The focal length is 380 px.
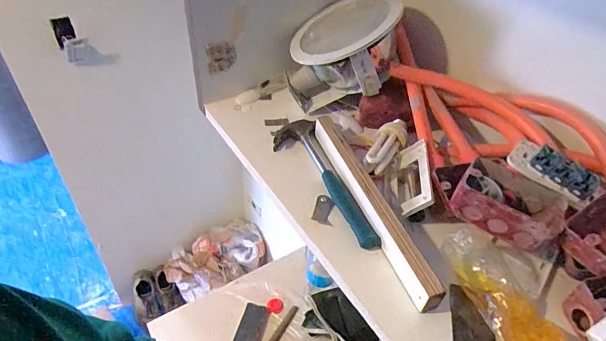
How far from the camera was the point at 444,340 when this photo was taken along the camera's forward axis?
1.280ft

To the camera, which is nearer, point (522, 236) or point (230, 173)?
point (522, 236)

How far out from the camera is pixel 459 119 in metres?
0.627

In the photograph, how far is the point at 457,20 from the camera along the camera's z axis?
90.8cm

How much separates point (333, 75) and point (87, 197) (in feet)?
5.790

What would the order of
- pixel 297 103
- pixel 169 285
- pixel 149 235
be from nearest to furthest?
pixel 297 103, pixel 169 285, pixel 149 235

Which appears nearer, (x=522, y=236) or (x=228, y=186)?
(x=522, y=236)

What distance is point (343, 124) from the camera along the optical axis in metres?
0.649

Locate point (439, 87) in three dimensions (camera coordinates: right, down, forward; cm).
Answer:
(21.2, -12.8, 59.4)

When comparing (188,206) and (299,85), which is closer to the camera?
(299,85)

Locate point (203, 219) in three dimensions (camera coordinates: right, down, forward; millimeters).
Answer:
(-534, 262, 2063)

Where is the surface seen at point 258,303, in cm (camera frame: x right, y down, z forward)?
(-12.3, 36.5, 105.7)

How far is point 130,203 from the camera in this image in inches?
80.48

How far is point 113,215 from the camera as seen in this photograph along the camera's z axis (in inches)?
80.72

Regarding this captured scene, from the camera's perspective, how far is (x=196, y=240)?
1.947 meters

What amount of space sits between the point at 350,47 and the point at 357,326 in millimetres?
622

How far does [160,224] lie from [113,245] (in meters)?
0.302

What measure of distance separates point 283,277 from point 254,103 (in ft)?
1.943

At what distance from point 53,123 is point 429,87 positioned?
5.386 ft

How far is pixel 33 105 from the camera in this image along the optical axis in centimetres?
152.7

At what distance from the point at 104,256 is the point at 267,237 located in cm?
95.1

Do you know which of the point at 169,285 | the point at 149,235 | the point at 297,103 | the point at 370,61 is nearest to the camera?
the point at 370,61

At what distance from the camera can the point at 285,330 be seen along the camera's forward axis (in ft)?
3.313
